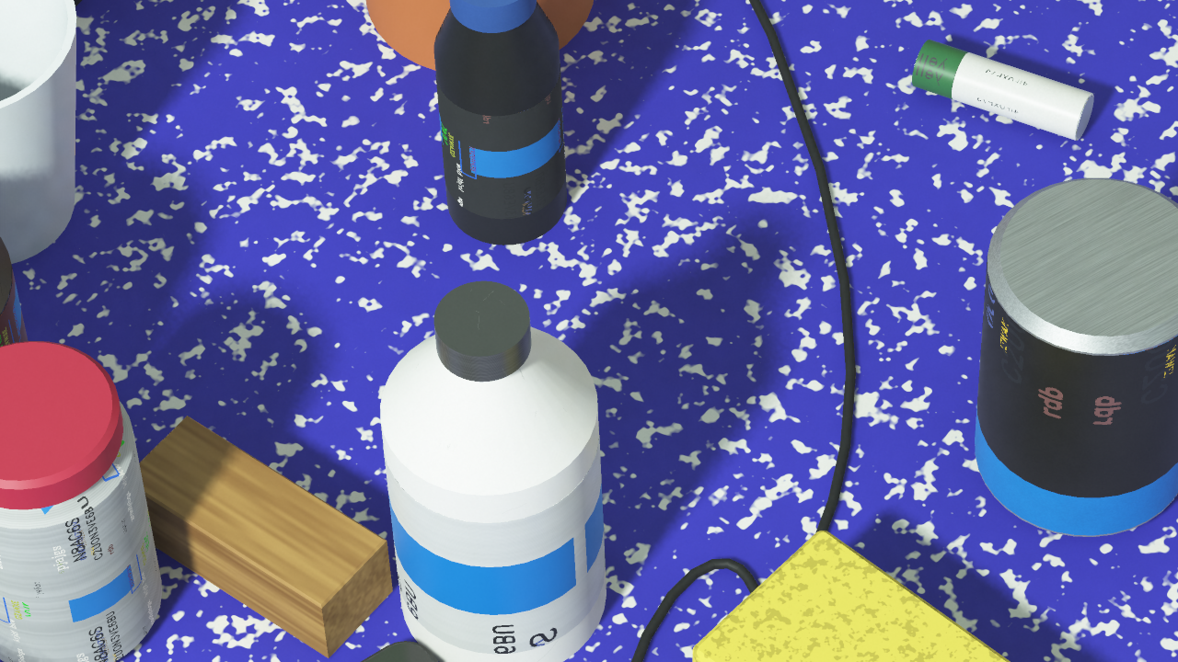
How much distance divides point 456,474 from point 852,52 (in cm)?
32.3

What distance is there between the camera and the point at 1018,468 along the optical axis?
4.784ft

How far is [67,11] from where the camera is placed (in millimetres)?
1510

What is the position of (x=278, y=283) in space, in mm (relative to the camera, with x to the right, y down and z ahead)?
(-112, -17, 1556)

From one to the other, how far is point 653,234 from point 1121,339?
0.757 ft

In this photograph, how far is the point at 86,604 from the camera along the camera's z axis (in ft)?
4.657

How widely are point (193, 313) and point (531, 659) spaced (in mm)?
199

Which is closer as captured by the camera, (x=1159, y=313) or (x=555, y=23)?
(x=1159, y=313)

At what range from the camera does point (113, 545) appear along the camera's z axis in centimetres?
140.7

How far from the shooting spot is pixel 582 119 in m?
1.600

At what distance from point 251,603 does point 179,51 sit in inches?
10.14

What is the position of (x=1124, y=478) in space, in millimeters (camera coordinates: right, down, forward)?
(179, 49, 1448)

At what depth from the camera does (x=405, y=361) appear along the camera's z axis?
1.392 meters

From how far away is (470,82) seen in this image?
58.99 inches

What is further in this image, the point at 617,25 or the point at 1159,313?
the point at 617,25

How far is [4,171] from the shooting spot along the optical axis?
1.515m
